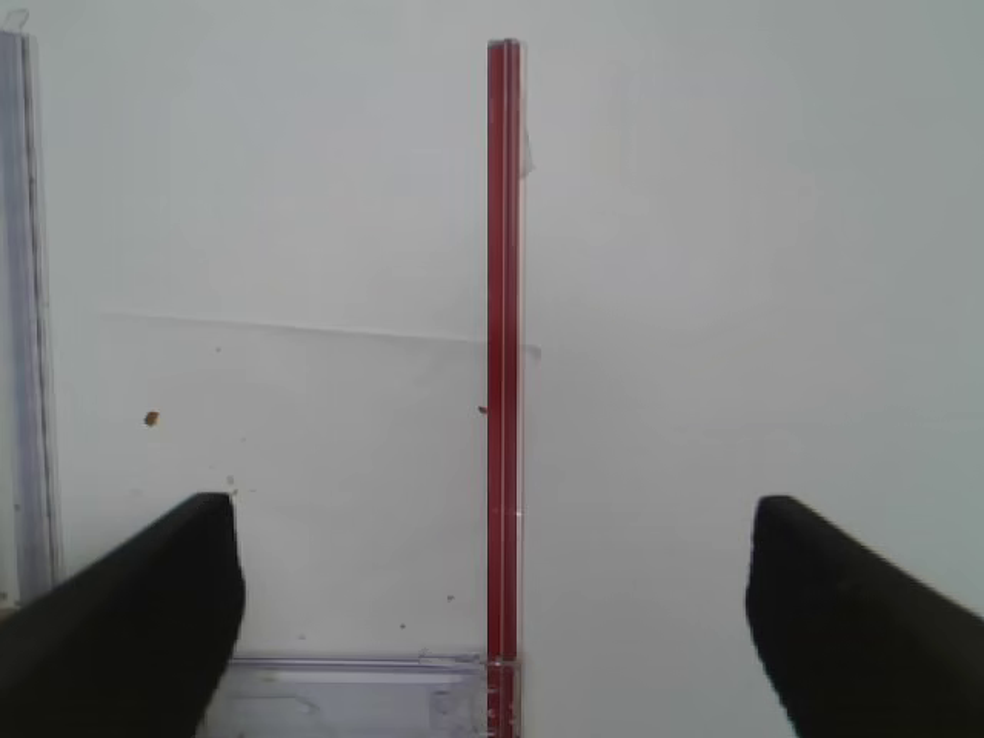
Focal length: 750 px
Q: Could you estimate how far the red strip near (x=505, y=354) is from the fingertips of the gripper in m? Leave out the unit.
A: 0.142
